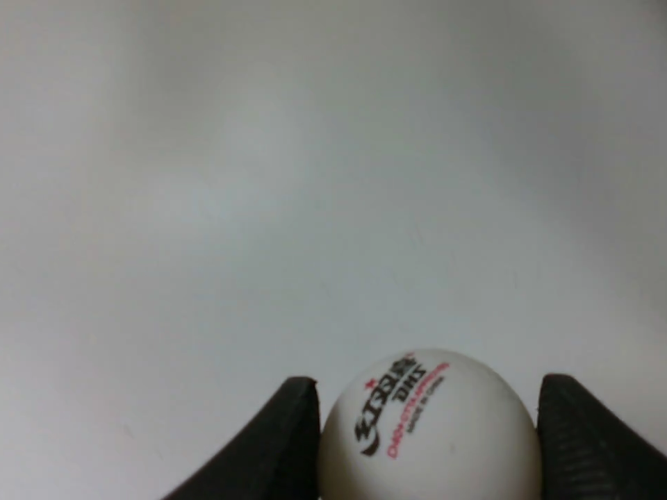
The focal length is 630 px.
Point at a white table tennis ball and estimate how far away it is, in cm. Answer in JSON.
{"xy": [428, 435], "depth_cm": 9.6}
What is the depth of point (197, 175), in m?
0.208
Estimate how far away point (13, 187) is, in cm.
21.1
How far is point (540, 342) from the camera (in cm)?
21.0
